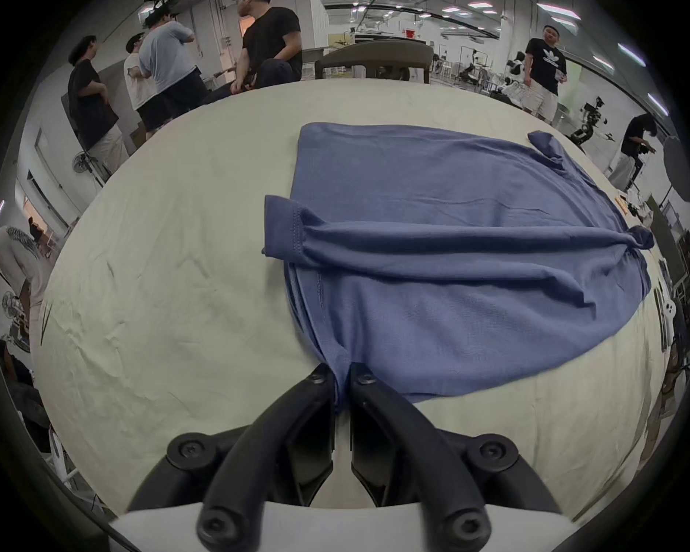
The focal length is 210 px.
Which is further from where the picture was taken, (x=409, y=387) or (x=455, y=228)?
(x=455, y=228)

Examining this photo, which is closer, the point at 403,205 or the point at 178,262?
the point at 178,262

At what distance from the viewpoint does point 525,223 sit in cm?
18.2

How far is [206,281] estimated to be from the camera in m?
0.138

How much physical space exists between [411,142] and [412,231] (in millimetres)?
179

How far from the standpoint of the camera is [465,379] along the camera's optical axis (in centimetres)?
13.0

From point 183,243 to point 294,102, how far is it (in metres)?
0.398

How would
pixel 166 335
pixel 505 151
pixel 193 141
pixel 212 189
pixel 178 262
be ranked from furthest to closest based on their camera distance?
pixel 193 141, pixel 505 151, pixel 212 189, pixel 178 262, pixel 166 335

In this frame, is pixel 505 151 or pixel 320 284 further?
pixel 505 151

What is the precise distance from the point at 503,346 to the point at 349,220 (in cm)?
18.0

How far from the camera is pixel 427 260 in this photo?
0.165m

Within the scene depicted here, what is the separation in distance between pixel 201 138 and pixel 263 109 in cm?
15.2

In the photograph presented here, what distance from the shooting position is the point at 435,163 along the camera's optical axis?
227mm

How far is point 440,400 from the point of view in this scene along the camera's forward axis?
5.21 inches

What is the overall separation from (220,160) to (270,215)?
178 millimetres

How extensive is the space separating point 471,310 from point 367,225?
112mm

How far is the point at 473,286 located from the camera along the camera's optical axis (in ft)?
0.524

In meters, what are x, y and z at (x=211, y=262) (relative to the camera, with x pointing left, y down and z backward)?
(0.107, -0.011, -0.146)

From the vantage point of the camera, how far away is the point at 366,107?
0.298m

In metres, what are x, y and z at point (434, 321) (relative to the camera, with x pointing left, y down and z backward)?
(-0.070, 0.035, -0.151)

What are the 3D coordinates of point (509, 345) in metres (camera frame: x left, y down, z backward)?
(-0.142, 0.060, -0.137)

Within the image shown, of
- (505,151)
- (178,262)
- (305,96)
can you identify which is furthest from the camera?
(305,96)

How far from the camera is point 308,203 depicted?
0.625 ft
